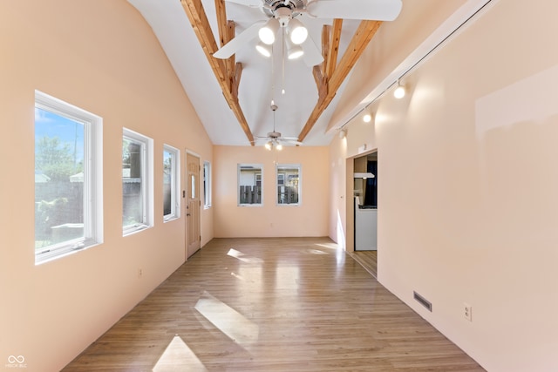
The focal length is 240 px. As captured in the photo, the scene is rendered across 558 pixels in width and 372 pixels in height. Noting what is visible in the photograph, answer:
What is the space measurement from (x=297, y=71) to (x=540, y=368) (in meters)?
4.55

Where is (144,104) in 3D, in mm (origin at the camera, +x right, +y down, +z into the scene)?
(-1723, -1048, 3014)

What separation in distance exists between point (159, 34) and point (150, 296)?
3550mm

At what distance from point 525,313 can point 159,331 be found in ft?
9.79

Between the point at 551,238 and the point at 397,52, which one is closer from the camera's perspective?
the point at 551,238

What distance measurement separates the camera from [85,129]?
222 cm

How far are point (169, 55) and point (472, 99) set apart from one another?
12.8ft

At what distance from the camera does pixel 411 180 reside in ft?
9.17

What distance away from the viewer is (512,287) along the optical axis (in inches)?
64.5

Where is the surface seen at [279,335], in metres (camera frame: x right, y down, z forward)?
(0.00, 1.45, 2.28)

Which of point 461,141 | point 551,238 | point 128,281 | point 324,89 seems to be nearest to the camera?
point 551,238

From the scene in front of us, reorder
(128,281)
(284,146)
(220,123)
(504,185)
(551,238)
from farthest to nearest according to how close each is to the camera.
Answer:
1. (284,146)
2. (220,123)
3. (128,281)
4. (504,185)
5. (551,238)

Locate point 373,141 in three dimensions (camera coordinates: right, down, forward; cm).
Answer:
(153, -72, 380)

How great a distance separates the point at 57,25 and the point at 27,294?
6.38 feet

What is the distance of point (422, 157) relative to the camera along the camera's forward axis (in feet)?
8.53

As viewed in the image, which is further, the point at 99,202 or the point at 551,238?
the point at 99,202

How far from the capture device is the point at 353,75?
4234 millimetres

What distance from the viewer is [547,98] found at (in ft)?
4.68

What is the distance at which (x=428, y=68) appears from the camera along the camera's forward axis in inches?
98.1

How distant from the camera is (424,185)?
2576mm

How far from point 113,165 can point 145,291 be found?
5.52ft

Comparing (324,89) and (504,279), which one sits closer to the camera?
(504,279)

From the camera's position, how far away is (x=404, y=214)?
9.64 feet
